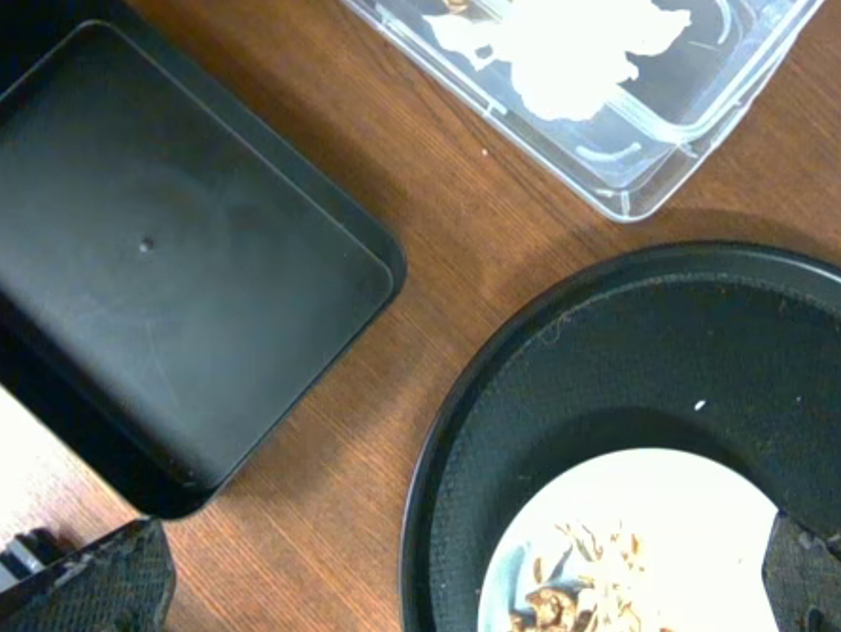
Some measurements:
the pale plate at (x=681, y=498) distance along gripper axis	198 millimetres
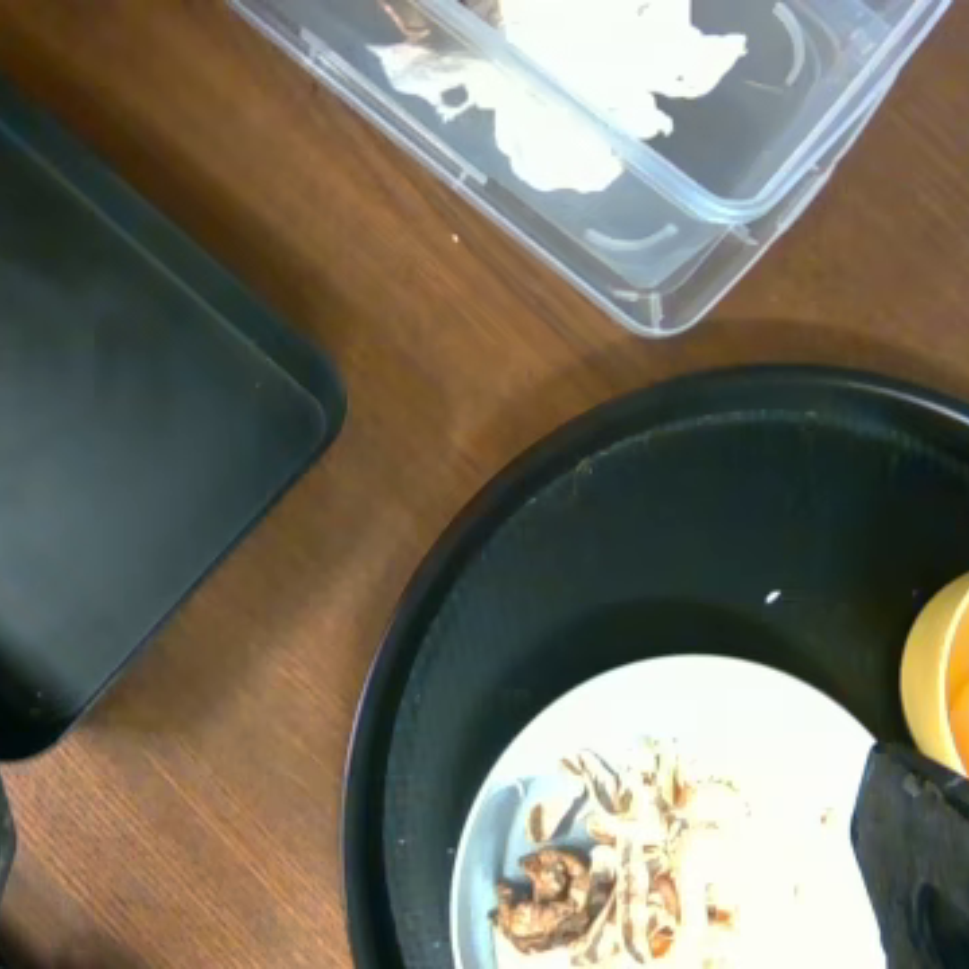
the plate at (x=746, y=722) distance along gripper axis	199 millimetres
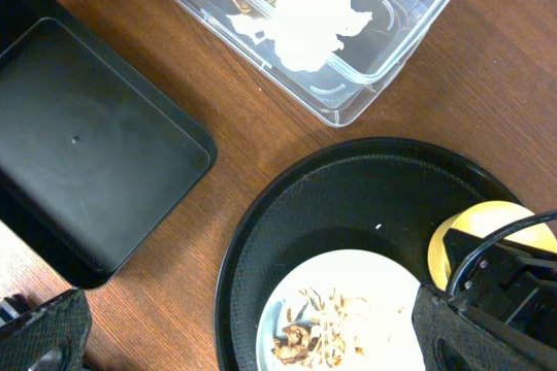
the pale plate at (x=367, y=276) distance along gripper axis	199 millimetres
